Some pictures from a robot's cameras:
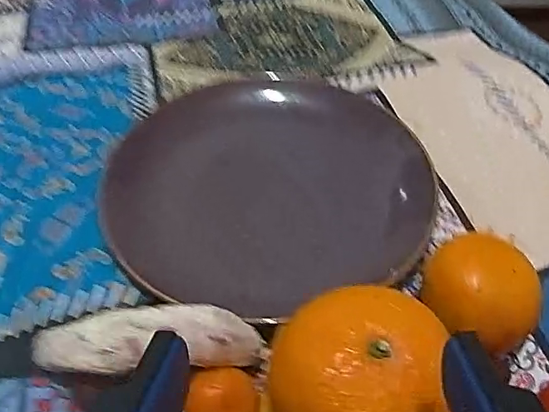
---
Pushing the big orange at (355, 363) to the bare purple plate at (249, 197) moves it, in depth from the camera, farther
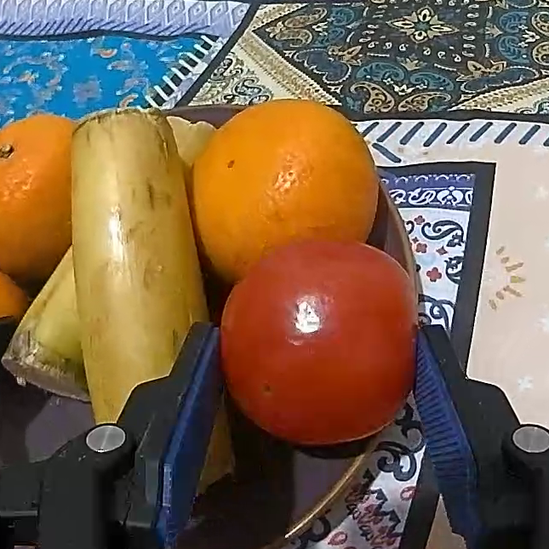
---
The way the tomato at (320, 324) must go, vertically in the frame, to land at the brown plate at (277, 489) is down.
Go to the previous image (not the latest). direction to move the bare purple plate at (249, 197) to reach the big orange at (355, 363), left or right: right
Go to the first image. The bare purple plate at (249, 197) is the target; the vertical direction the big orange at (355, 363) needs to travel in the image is up.
